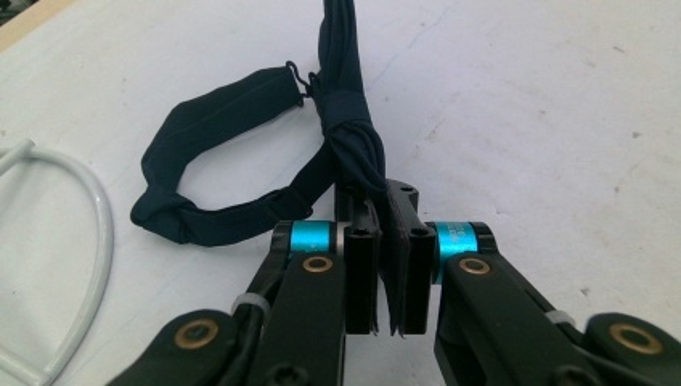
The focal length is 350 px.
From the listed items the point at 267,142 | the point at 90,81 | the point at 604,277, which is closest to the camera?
the point at 604,277

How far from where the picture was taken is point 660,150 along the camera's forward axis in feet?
0.44

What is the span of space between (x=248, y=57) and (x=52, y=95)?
116 mm

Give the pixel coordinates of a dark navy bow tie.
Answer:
(354,151)

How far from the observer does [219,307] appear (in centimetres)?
13.5

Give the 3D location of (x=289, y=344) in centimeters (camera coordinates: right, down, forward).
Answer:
(-0.7, 2.1, 4.9)

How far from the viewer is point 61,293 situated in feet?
0.48

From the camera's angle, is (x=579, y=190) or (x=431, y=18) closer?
(x=579, y=190)

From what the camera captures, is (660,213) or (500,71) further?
(500,71)

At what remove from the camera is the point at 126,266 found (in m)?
0.15

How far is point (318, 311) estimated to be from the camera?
5.6cm

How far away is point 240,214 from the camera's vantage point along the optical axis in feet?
0.40

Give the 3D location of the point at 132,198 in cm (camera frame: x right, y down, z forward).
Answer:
(-9.7, 0.3, 16.1)

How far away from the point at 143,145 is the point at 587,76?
0.688ft

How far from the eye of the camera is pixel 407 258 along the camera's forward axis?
7.7 cm

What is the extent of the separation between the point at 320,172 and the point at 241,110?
0.223 ft

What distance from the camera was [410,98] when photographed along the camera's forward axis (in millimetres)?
161

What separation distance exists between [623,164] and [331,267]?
133mm
